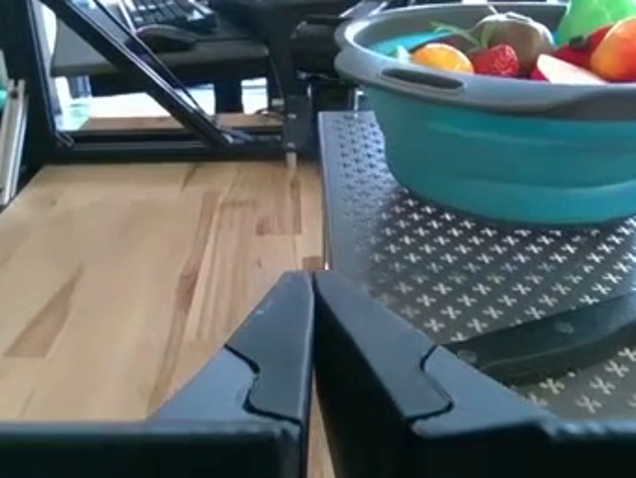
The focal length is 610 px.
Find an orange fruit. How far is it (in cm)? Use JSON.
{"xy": [437, 56], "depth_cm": 24.9}
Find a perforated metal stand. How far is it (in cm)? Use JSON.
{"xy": [469, 274], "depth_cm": 25.2}
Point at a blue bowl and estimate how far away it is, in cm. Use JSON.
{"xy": [519, 151], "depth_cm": 24.1}
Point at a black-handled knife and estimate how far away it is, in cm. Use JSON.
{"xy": [532, 352], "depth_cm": 18.8}
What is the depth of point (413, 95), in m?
0.222
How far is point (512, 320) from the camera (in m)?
0.223
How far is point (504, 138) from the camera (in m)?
0.237
